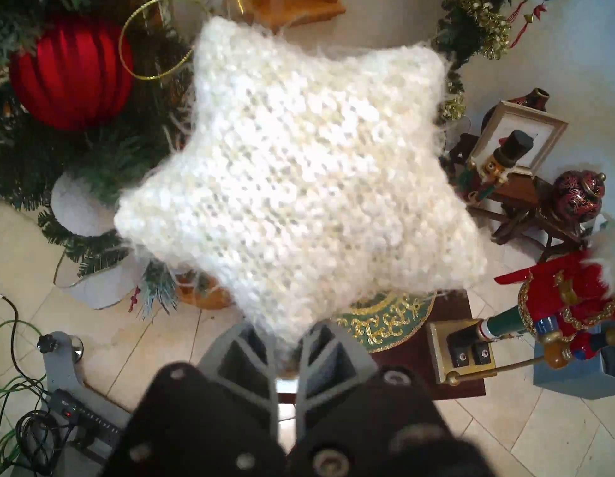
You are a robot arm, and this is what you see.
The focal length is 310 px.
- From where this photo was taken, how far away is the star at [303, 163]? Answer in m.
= 0.075
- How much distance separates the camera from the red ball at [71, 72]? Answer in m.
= 0.134
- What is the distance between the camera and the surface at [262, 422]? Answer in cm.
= 6.7
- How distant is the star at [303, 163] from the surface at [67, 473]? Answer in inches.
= 40.4
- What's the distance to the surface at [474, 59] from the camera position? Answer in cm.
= 94.0
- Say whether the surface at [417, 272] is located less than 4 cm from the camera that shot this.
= Nope.
